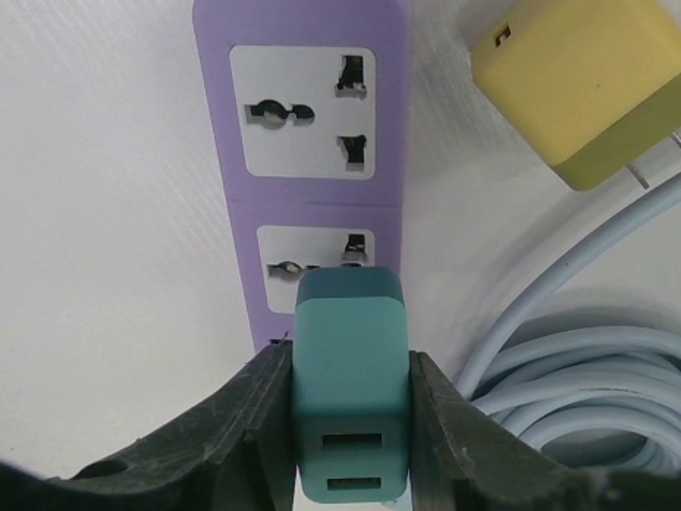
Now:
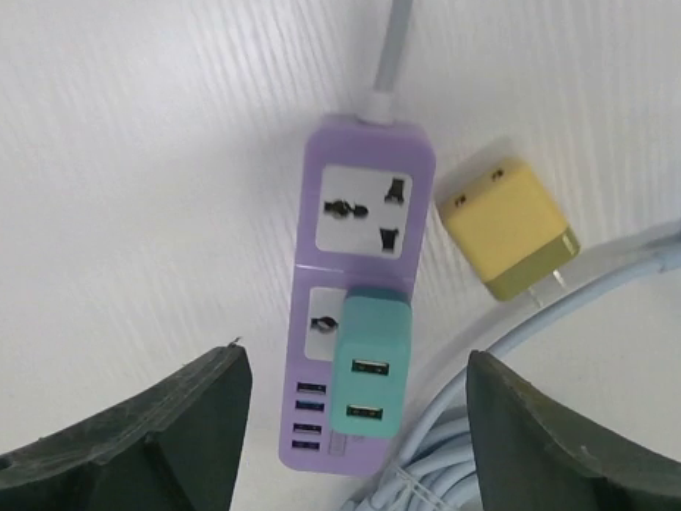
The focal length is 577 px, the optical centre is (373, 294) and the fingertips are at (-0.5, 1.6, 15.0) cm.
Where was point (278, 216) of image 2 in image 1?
[201, 126]
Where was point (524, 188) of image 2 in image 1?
out of view
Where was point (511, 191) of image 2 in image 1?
[589, 6]
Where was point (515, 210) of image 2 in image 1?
[596, 42]
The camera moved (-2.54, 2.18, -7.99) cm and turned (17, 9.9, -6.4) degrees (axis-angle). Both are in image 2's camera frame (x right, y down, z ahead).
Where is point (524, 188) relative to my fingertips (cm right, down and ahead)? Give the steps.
Match in image 1: out of view, so can't triangulate
Depth by eye ≈ 22.2 cm
Right of the camera = (x - centre x) · depth / focal length = (524 - 373) · 22.2 / 577 = 5.8 cm
Down from the camera = (y - centre y) · depth / focal length = (188 - 294) · 22.2 / 577 = -4.1 cm
From the fingertips = (right, down, depth) - fingertips = (5.8, -4.1, 22.2) - (-0.5, 1.6, 15.0) = (6.3, -5.7, 7.2) cm
Would closing now pinch that exact spot? no
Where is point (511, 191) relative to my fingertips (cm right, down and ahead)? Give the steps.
Match in image 1: (589, 6)
Lens distortion: small
Without the rotation = (589, 6) rotated by (-17, -9.9, 6.4) degrees = (485, 222)
Parallax in y = 222 - 191 = 31 px
Pixels from centre = 222 - 294 = -72 px
Depth = (focal length · move down - pixels from centre · move ahead) / parallax = (577 · 2.18 - (-72) · (-7.99)) / 31 = (1257.86 - 575.28) / 31 = 682.58 / 31 = 22.0 cm
Right of the camera = (x - centre x) · depth / focal length = (511 - 373) · 22.0 / 577 = 5.3 cm
Down from the camera = (y - centre y) · depth / focal length = (191 - 294) · 22.0 / 577 = -3.9 cm
From the fingertips = (right, down, depth) - fingertips = (5.3, -3.9, 22.0) - (-0.5, 1.6, 15.0) = (5.8, -5.5, 7.0) cm
Would closing now pinch that exact spot? no
